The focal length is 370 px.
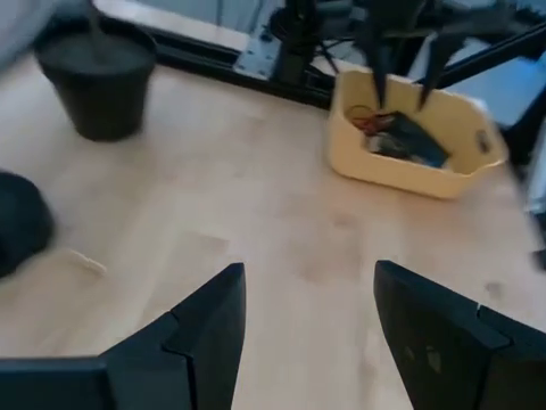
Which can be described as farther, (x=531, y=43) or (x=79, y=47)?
(x=531, y=43)

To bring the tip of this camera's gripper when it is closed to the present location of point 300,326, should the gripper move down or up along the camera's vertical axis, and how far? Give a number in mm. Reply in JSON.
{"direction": "down", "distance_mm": 87}

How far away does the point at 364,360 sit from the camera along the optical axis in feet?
1.032

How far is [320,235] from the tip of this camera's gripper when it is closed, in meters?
0.294

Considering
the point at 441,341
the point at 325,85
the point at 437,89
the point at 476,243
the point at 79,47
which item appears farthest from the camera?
the point at 325,85

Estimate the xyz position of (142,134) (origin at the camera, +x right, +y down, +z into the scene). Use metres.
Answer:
(-0.159, -0.085, 0.450)

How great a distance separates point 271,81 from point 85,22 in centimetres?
25.4

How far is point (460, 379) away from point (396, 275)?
3.1 centimetres

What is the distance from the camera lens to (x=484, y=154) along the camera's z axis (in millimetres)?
466

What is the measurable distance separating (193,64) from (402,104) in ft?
1.018

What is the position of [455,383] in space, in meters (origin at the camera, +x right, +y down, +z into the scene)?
(0.034, 0.033, 0.067)

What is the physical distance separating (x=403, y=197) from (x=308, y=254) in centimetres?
16.7

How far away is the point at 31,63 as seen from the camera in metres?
0.502

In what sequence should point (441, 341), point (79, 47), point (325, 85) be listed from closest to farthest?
point (441, 341)
point (79, 47)
point (325, 85)

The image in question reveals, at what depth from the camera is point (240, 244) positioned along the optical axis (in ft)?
1.220

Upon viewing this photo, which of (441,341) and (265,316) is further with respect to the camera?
(265,316)

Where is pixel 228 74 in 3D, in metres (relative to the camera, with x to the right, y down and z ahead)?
(-0.068, -0.196, 0.557)

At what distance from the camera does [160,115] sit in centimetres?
48.3

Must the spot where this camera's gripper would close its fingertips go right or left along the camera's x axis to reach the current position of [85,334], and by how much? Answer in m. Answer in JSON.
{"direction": "left", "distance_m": 0.157}

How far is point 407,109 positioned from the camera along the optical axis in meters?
0.520

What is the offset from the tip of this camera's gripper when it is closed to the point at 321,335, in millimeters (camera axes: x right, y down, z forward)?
(32, 95, 214)

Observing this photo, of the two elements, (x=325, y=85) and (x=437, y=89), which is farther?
(x=325, y=85)

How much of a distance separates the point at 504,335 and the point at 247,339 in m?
0.269

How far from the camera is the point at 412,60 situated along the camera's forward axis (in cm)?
94.0

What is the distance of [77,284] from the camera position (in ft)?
1.016

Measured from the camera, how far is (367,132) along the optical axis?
1.571 feet

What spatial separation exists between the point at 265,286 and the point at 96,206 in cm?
18.7
